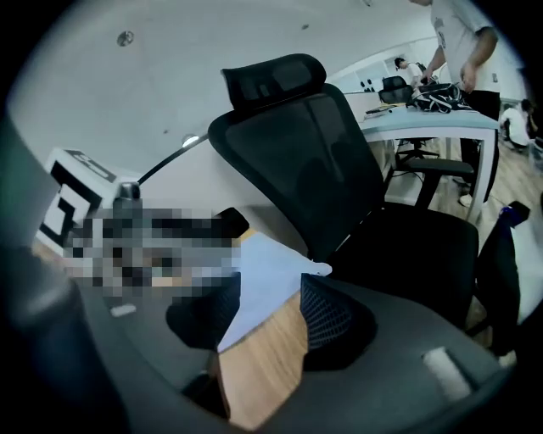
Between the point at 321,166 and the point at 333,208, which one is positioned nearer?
the point at 321,166

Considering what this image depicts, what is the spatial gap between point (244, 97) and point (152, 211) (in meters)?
0.403

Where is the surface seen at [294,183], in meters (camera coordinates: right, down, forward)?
(0.061, -0.075, 0.329)

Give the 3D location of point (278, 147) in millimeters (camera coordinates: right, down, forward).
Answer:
(19, -171, 316)

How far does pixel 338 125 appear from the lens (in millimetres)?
361

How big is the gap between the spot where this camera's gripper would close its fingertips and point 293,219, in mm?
259

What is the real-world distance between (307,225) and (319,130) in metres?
0.298

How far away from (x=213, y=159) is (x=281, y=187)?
230 millimetres

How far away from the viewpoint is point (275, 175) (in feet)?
1.039

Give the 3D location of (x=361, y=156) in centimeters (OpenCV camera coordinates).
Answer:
(33.7, -20.8, 39.9)

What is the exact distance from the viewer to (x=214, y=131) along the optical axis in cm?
27.9

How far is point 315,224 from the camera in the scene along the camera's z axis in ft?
1.262

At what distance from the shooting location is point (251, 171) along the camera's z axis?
30.8 centimetres

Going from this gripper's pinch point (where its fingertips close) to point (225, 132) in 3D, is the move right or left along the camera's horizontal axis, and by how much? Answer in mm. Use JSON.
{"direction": "left", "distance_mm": 110}

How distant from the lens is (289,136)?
1.055ft

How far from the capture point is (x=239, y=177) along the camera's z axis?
16.08 inches

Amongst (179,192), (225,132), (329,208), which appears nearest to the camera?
(225,132)

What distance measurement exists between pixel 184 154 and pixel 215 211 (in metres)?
0.197

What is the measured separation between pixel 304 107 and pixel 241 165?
27.8cm

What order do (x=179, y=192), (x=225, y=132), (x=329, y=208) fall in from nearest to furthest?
(x=225, y=132) → (x=179, y=192) → (x=329, y=208)

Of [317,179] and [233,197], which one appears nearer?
[317,179]

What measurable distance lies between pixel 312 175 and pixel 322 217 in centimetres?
13.8

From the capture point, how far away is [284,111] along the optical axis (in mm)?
316

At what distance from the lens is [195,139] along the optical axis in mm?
324

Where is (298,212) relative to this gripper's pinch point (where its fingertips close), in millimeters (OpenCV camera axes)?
(81, -52, 246)

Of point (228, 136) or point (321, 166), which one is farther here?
point (321, 166)
